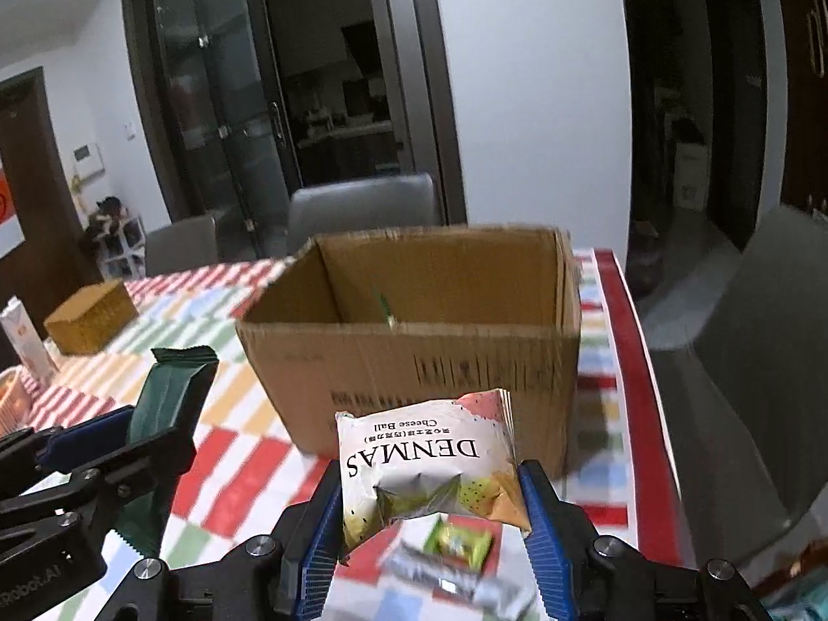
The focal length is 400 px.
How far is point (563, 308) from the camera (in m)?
0.292
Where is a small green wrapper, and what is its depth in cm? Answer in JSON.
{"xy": [461, 545], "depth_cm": 25.5}
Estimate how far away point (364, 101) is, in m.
3.165
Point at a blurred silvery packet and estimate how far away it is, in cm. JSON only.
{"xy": [467, 584], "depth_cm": 22.8}
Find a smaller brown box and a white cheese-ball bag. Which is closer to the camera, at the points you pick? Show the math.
Smaller brown box: at (90, 317), depth ~ 58.2 cm
White cheese-ball bag: at (428, 467), depth ~ 9.7 cm
Compare the depths: 9.7 < 58.2
Closer: white cheese-ball bag
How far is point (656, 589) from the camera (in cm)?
6.5
